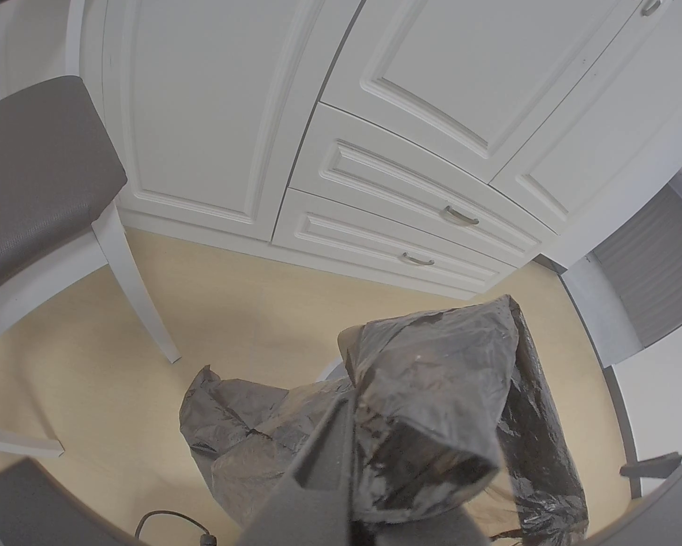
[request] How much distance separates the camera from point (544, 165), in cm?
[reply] roughly 41.4 cm
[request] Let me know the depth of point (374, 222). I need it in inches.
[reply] roughly 22.3 in
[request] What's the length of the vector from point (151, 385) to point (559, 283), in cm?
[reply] roughly 261.9 cm
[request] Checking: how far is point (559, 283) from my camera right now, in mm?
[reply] roughly 1646 mm
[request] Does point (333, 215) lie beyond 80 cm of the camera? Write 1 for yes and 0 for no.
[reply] 0
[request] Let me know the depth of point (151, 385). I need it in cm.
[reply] roughly 39.4 cm
